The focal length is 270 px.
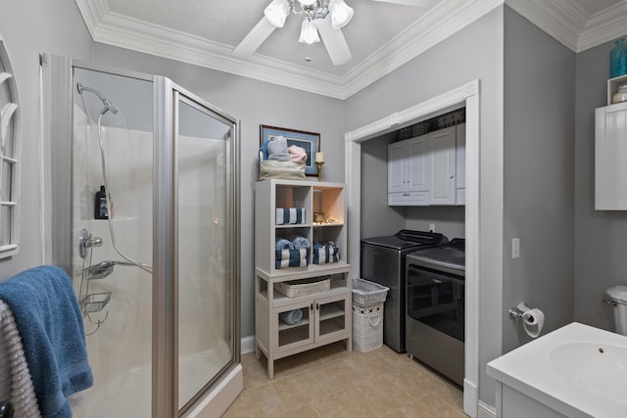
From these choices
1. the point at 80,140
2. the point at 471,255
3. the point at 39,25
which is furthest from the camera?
the point at 471,255

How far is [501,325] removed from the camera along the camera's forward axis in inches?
59.1

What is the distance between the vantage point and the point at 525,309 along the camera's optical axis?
1.57m

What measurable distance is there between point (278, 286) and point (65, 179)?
1.57 m

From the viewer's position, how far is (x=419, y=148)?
108 inches

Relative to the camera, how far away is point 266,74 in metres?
2.43

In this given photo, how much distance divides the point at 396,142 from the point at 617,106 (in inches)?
66.3

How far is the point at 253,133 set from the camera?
7.91 ft

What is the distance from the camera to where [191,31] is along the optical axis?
2023mm

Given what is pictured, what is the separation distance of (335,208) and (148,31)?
2.01 meters

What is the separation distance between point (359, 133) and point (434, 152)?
75 centimetres

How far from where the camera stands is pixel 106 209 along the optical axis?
62.9 inches

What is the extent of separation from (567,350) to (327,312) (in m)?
1.60

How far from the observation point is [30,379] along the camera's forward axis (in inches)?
25.5

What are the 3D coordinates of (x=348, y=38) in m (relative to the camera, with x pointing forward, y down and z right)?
(2.07, -1.33, 0.27)

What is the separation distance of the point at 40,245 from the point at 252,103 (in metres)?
1.80

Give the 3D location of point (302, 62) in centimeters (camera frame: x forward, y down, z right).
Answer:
(241, -133, -10)

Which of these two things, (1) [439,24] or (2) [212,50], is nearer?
(1) [439,24]

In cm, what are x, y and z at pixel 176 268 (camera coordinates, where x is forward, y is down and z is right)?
(137, 31, -70)

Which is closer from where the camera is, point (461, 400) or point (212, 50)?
point (461, 400)

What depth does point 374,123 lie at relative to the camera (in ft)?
7.84

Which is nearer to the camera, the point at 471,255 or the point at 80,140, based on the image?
the point at 80,140

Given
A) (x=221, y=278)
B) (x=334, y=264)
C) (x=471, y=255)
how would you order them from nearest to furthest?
(x=471, y=255), (x=221, y=278), (x=334, y=264)
